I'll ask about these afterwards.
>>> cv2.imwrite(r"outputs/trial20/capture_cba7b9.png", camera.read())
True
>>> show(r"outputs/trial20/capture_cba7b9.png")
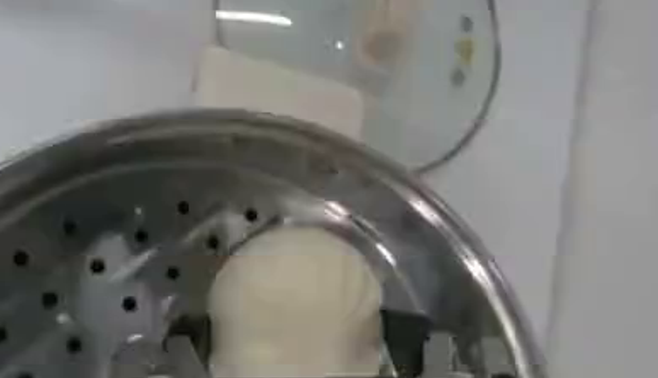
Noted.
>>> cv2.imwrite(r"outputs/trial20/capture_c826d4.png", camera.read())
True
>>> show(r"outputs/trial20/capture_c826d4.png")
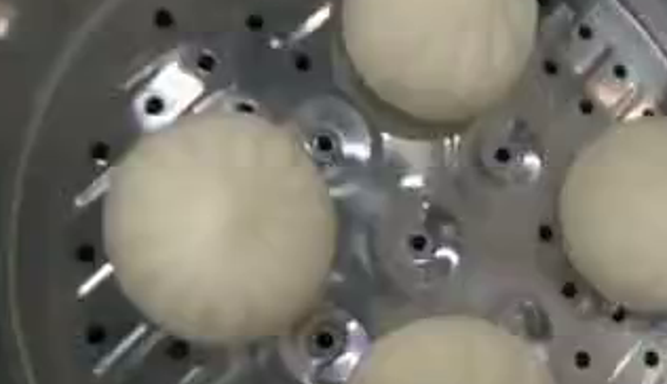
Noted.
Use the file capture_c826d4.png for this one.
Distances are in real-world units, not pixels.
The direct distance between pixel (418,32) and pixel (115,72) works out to 0.109 m.
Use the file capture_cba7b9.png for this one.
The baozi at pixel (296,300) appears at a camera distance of 0.188 m.
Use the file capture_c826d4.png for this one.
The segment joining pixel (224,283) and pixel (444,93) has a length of 0.102 m.
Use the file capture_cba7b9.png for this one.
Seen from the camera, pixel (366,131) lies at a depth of 0.485 m.
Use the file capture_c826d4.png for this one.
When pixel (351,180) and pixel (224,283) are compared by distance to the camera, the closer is pixel (224,283).
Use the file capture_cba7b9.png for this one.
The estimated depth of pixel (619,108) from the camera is 0.548 m.
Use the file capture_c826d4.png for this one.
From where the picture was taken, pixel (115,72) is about 0.261 m away.
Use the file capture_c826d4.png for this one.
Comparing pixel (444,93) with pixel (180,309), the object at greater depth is pixel (444,93).
